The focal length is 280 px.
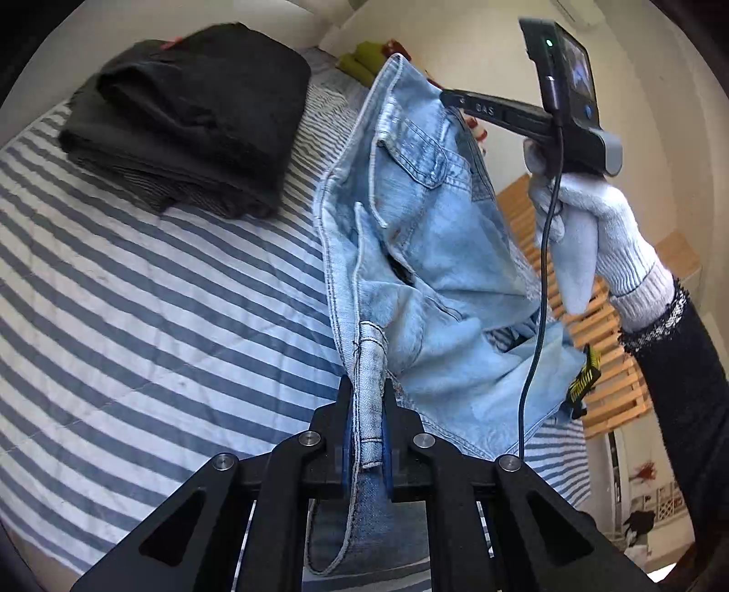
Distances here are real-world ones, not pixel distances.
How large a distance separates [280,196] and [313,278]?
88mm

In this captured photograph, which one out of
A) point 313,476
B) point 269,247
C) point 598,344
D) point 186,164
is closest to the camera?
point 313,476

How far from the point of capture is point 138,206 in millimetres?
152

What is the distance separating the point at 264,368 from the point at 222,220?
0.12 m

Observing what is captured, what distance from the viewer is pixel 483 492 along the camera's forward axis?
0.190 ft

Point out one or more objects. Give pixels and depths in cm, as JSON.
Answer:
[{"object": "grey-and-white striped bed", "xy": [136, 318], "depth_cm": 12.6}]

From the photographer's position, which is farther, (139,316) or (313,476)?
(139,316)

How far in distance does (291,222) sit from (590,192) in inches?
9.52

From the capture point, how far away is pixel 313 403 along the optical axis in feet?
0.57

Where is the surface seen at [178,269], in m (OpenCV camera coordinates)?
(-0.126, -0.025, 0.158)

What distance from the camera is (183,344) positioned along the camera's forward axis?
14.1 cm

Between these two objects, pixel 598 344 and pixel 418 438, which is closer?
pixel 418 438

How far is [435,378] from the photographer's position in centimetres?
21.3

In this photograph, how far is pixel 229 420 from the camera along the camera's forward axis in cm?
13.8

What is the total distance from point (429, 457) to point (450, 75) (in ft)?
5.98

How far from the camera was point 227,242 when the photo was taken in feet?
0.63

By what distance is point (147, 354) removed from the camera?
0.12 metres

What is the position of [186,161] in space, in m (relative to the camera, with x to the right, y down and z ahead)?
(-0.134, -0.109, 0.158)
